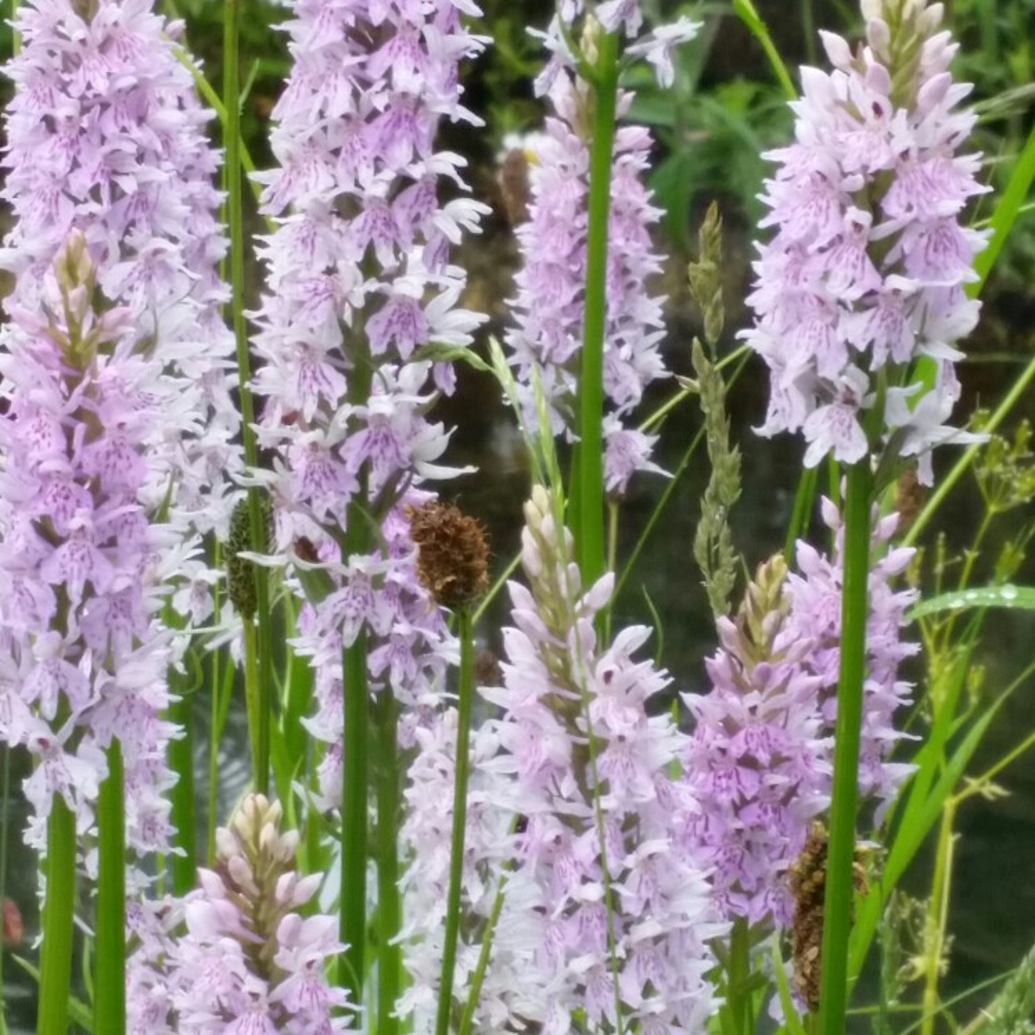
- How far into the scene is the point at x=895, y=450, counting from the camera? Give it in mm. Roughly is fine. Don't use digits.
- four hundred sixty-five millimetres
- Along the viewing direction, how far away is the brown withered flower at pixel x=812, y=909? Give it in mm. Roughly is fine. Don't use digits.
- four hundred seventy-four millimetres
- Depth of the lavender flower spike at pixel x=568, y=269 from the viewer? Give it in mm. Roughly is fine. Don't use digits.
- six hundred forty-two millimetres
